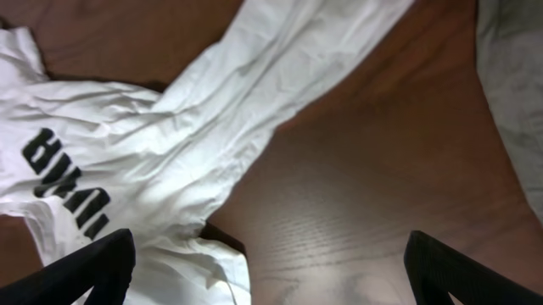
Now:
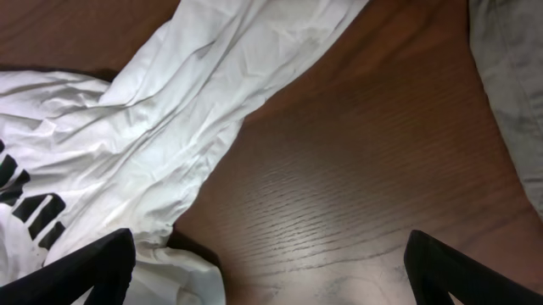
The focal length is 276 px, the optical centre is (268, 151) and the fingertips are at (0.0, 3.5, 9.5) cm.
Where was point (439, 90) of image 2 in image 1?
[450, 108]
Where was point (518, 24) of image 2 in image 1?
[518, 54]
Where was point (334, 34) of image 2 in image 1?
[358, 57]
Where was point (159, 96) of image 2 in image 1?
[203, 106]
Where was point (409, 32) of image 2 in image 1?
[424, 57]
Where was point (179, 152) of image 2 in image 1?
[217, 155]
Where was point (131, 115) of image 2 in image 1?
[177, 121]
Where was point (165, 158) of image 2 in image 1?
[204, 159]
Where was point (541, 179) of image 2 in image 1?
[541, 188]
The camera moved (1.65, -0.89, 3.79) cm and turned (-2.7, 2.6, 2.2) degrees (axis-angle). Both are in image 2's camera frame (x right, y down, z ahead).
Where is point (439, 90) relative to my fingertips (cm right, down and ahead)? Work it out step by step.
Match in image 1: (450, 108)
Lens distortion: small
Without the rotation = (450, 108) rotated by (2.7, -2.6, -2.2) degrees = (432, 89)
Shift in x = 432 − 439 = -7 px, too small to triangulate
Estimated depth ≈ 22.2 cm
Right of the camera = (x − centre x) × depth / focal length = (439 − 268) × 22.2 / 276 = 13.8 cm
Down from the camera = (y − centre y) × depth / focal length = (90 − 151) × 22.2 / 276 = -4.9 cm
From the fingertips = (right, down, depth) − fingertips = (13.8, -4.9, 22.2) − (0.0, 3.5, 9.5) = (13.8, -8.4, 12.7) cm
Between the fingers? no
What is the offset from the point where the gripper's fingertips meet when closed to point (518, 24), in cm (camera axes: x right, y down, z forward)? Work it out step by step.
Match in image 1: (518, 54)
Lens distortion: small
Without the rotation = (518, 54) rotated by (2.7, -2.6, -2.2) degrees = (496, 34)
Shift in x = 496 − 518 = -22 px
Pixels from centre = 496 − 268 = 228 px
Depth = (focal length × move right − pixels from centre × move ahead) / shift = (276 × 1.65 − 228 × 3.79) / (-22) = (455.4 − 864.12) / (-22) = -408.72 / (-22) = 18.6 cm
Right of the camera ≈ 17.0 cm
Down from the camera ≈ -8.7 cm
From the fingertips = (right, down, depth) − fingertips = (17.0, -8.7, 18.6) − (0.0, 3.5, 9.5) = (17.0, -12.2, 9.1) cm
Between the fingers? no
